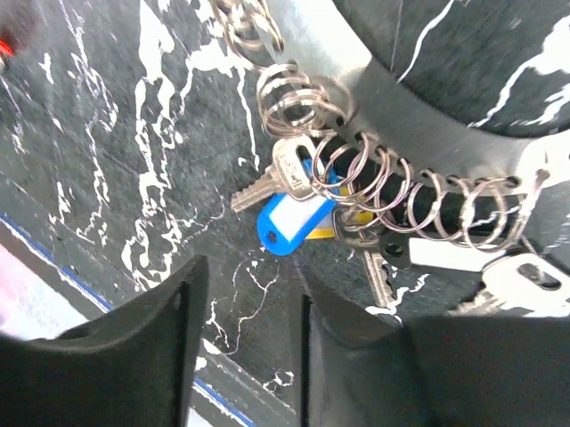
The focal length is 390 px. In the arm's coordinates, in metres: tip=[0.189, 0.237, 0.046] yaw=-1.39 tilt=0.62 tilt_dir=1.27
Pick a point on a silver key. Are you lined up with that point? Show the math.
Silver key: pixel (279, 178)
Going straight down, the gripper lands at: (275, 232)
Error right in the image ~ -0.002 m
Error up in the image ~ 0.023 m
Image right, in the arm's axes = (cos(yaw), sin(yaw)) = (cos(-1.39), sin(-1.39)) = (0.180, -0.984)
Image up, in the arm's axes = (-sin(yaw), cos(yaw)) = (0.984, 0.180)
Move = error right * image right + error up * image up = -0.002 * (0.180, -0.984) + 0.023 * (0.984, 0.180) = (0.022, 0.006) m
Target = tip + move = (0.189, 0.237) + (0.022, 0.006) = (0.211, 0.243) m
Distance to move = sqrt(0.022**2 + 0.006**2) = 0.023 m
Lined up (within 0.02 m)? 0.023 >= 0.02, so no
